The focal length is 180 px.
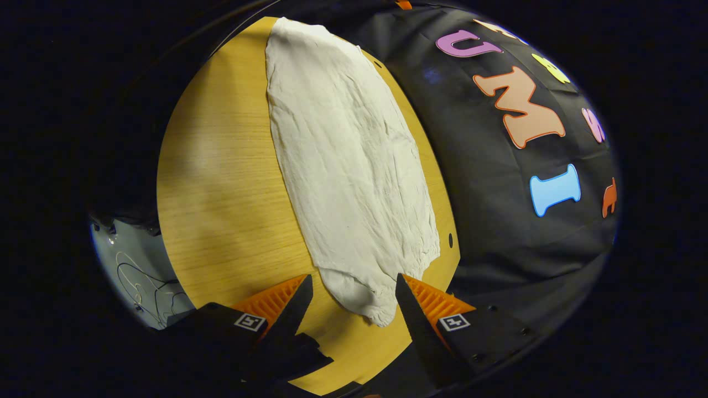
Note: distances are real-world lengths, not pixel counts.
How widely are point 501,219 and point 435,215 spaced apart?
35.9 cm

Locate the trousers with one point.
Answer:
(348, 160)

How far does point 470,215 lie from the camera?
2.091ft

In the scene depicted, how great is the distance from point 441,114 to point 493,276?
88.8cm

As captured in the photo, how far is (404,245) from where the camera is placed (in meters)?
0.26

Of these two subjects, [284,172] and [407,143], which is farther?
[407,143]

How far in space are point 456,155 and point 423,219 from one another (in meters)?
0.46

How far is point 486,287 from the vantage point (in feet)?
2.01

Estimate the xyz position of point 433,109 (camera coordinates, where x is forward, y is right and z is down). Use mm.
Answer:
(643, 359, -485)

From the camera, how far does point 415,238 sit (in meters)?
0.29

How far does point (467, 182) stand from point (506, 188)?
176 mm

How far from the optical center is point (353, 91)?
0.850ft

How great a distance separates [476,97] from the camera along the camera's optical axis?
471 mm

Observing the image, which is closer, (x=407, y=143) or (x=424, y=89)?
(x=407, y=143)

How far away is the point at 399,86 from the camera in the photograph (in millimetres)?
685

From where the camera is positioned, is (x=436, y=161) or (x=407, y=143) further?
(x=436, y=161)

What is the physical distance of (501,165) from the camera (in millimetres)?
499

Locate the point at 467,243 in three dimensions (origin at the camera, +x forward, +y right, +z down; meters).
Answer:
(0.671, 0.509, 0.207)
